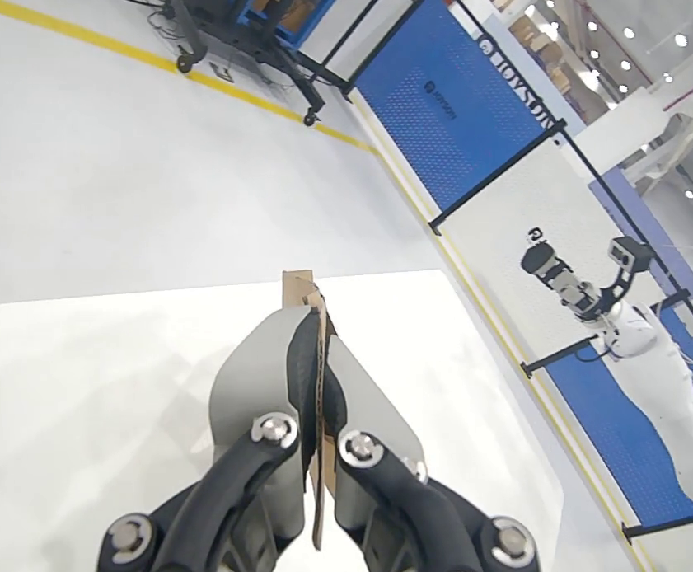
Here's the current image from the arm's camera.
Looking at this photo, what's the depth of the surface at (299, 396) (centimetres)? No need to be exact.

10 cm or so.

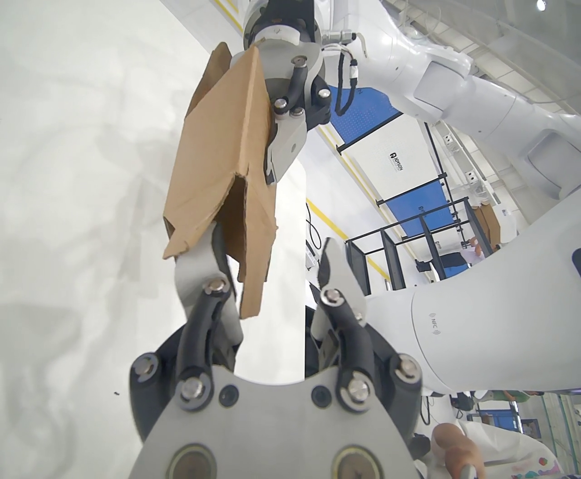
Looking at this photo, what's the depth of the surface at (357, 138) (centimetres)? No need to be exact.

317 cm or so.

